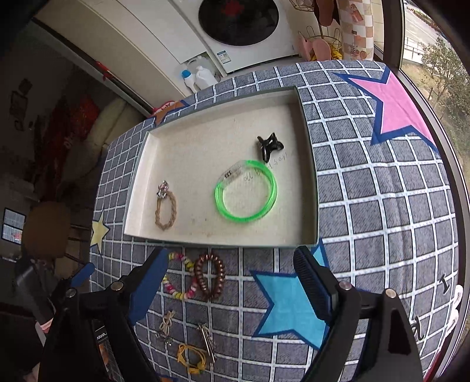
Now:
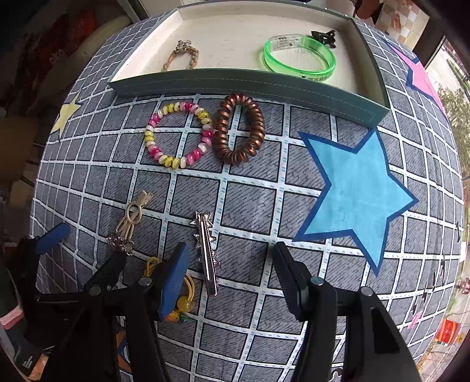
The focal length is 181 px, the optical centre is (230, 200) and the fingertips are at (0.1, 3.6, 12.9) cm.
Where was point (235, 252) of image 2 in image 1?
[222, 341]
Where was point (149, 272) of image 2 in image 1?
[181, 350]
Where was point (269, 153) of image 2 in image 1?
[232, 289]
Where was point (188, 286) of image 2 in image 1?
[201, 357]
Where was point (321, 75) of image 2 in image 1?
[262, 213]
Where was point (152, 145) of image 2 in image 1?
[167, 284]
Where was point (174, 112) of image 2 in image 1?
[174, 259]
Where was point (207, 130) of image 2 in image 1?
[194, 277]
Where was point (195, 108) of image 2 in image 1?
[184, 259]
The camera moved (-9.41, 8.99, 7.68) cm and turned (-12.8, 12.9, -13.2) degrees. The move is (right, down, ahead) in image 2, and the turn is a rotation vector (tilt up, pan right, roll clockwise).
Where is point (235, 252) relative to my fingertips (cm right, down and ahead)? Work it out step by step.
Match in image 1: (222, 341)
Lens distortion: too large to triangulate
Depth by eye ≈ 12.9 cm
Right of the camera = (x - centre x) × depth / focal length = (235 - 230) × 12.9 / 181 = 0.4 cm
Down from the camera = (y - centre y) × depth / focal length = (252 - 200) × 12.9 / 181 = 3.7 cm
From the fingertips = (right, down, depth) - fingertips = (0.4, 3.7, 12.9) - (0.1, 3.6, 12.9) = (0.3, 0.1, 0.0) cm
Between the fingers? yes
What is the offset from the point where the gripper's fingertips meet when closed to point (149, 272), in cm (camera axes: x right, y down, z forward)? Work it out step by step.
Match in image 1: (181, 350)
Lens distortion: too large to triangulate
Depth by eye ≈ 13.1 cm
Right of the camera ≈ -6.7 cm
Down from the camera ≈ 6.0 cm
From the fingertips = (right, down, depth) - fingertips = (-6.7, 6.0, 13.1) - (0.1, 3.6, 12.9) = (-6.8, 2.4, 0.2) cm
Between the fingers? no
